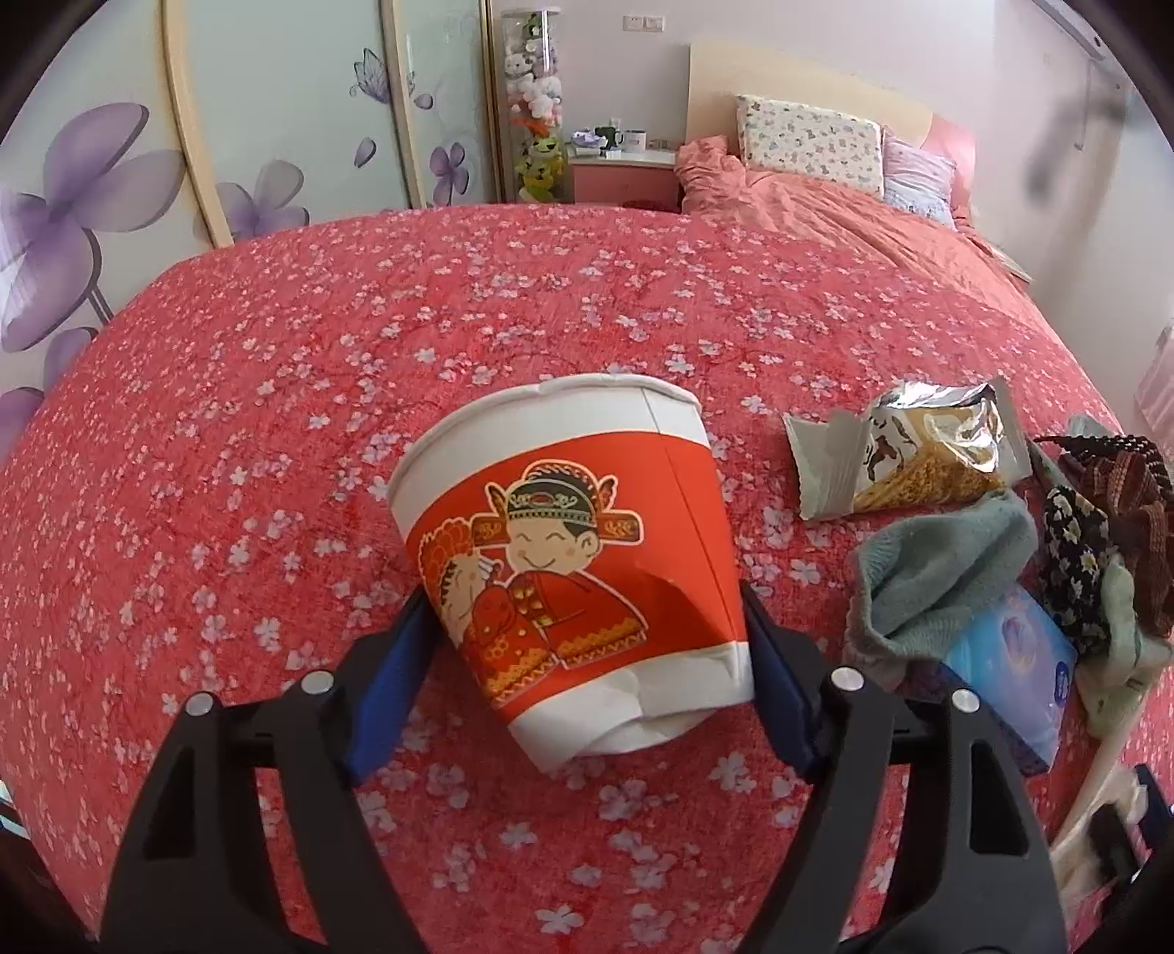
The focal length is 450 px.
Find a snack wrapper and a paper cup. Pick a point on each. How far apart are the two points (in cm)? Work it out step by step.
Snack wrapper: pixel (910, 456), depth ≈ 13.3 cm
Paper cup: pixel (569, 558), depth ≈ 8.4 cm
Difference across the image ≈ 12.4 cm
Depth difference = 13.3 - 8.4 = 4.9 cm
Straight-line distance = √(difference across the image² + depth difference²) = √(12.4² + 4.9²) = 13.3 cm
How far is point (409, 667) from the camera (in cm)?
9.0
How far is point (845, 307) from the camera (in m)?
0.235
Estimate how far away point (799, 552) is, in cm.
13.4
